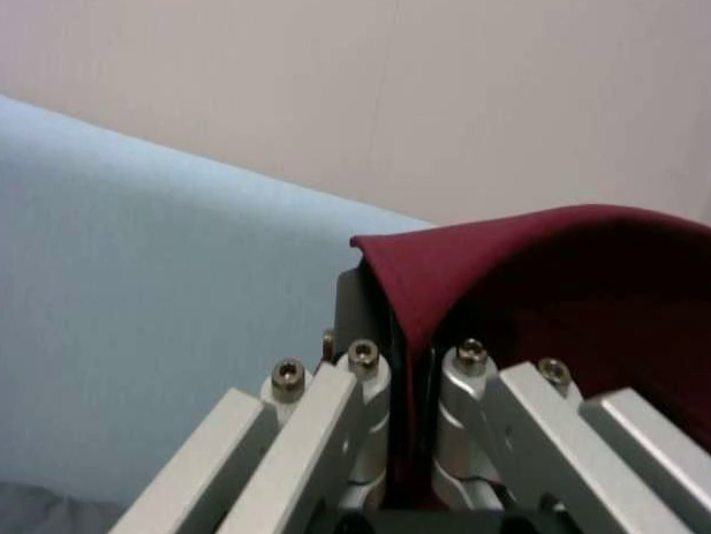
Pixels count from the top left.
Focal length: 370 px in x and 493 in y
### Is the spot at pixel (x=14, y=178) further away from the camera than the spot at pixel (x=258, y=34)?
nope

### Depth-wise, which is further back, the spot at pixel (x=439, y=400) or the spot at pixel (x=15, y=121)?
The farther one is the spot at pixel (x=15, y=121).

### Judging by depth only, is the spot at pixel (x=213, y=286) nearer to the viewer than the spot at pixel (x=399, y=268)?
nope

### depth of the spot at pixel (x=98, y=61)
Its depth is about 53.1 centimetres.

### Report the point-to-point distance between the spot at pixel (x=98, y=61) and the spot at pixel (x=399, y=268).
The distance is about 61.5 centimetres.

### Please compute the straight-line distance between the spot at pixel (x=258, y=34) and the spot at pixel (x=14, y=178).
Roughly 34.1 centimetres.

